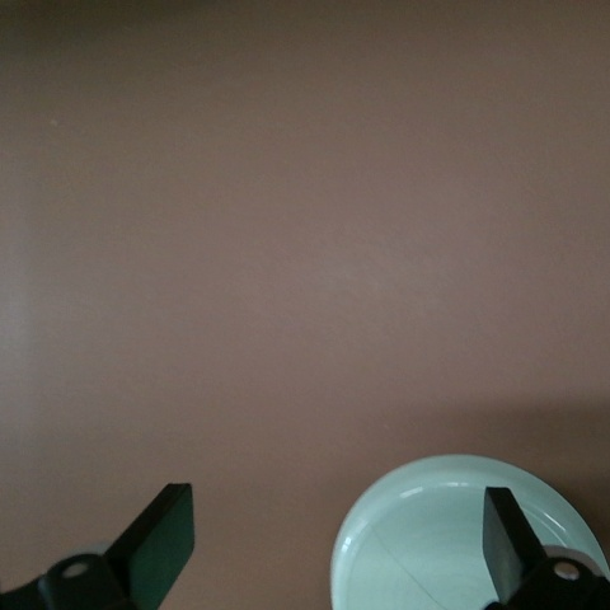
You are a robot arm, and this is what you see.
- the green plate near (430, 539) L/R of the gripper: Right
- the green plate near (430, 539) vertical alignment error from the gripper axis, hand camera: 88 millimetres down
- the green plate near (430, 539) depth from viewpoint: 298 millimetres
